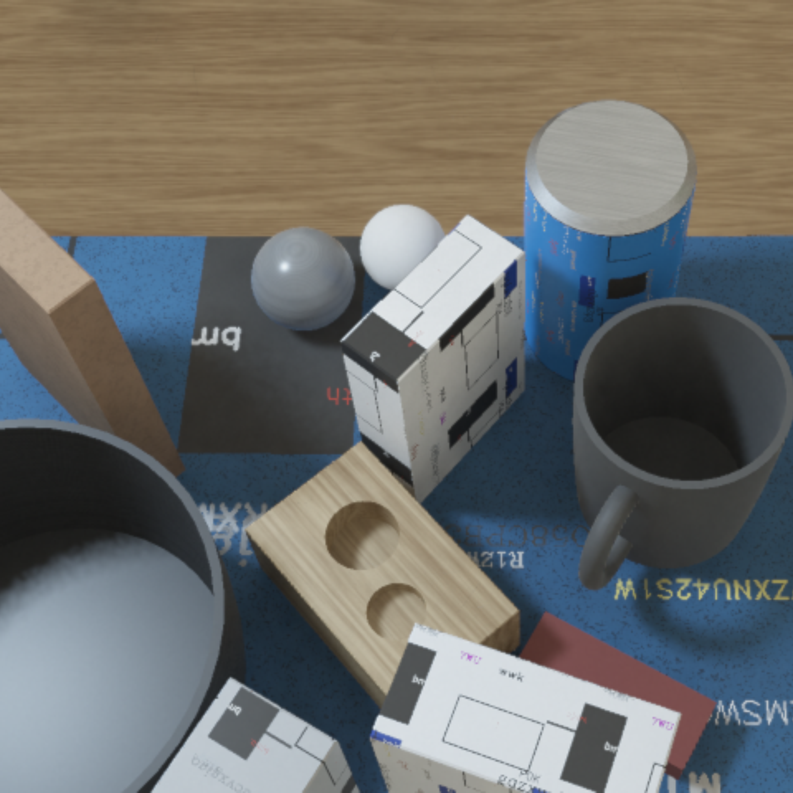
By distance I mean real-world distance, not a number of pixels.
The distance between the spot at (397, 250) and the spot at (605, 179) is 5.0 inches.
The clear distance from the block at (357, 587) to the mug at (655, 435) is 1.0 inches.
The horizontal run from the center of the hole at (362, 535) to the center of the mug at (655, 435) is 5.1 inches.
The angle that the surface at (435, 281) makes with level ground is 0°.
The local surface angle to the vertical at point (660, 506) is 1°.
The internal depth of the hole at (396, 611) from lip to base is 0.3 inches.
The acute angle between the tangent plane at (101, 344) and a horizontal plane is 90°.
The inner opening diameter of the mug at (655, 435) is 3.0 inches.
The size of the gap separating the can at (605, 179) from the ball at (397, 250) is 1.6 inches.
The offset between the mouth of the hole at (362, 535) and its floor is 0.7 inches.
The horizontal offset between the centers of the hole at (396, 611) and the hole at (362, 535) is 1.4 inches.
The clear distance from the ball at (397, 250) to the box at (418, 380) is 1.5 inches.
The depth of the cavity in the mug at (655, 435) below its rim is 3.3 inches.
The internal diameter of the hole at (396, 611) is 0.9 inches.
